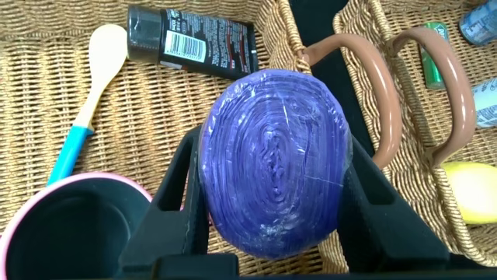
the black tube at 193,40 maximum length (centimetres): 12.8
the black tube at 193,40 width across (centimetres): 5.3
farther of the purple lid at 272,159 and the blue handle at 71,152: blue handle
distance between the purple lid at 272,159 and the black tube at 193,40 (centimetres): 18.5
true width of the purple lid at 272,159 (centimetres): 5.1
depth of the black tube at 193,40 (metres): 0.231
